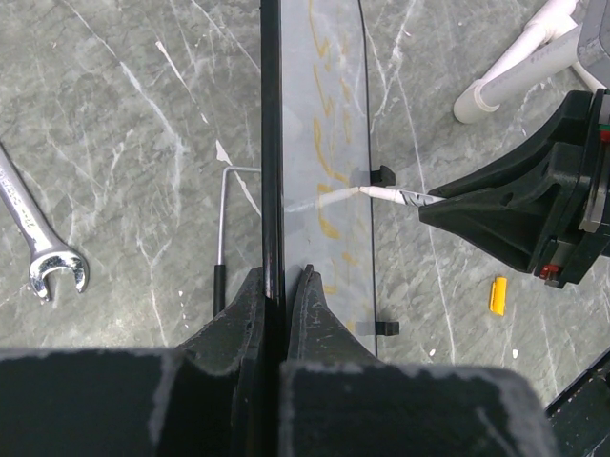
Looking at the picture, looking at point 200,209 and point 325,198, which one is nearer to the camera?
point 325,198

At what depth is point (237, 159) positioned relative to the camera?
1.315ft

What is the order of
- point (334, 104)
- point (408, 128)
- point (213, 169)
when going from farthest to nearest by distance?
1. point (408, 128)
2. point (213, 169)
3. point (334, 104)

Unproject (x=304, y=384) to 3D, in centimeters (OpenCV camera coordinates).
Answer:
(0.0, 1.3, 3.4)

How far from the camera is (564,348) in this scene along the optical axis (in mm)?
480

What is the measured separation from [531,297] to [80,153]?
0.50 m

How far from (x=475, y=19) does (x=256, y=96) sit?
0.30 metres

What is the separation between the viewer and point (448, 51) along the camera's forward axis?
0.49 metres

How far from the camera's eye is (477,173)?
260 millimetres

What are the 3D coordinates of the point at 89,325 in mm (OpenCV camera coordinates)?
(-184, 82, 347)

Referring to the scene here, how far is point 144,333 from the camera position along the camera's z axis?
35.8 centimetres

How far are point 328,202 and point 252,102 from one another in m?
0.26

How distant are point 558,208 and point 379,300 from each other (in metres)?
0.24

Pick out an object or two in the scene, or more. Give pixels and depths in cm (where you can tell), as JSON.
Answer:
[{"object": "board", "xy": [326, 106]}, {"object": "Allen key", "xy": [220, 229], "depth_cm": 38.6}]

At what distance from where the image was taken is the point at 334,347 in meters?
0.08

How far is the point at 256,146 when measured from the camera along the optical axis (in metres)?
0.41

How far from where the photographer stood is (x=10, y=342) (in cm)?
33.0

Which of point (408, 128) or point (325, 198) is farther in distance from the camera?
point (408, 128)
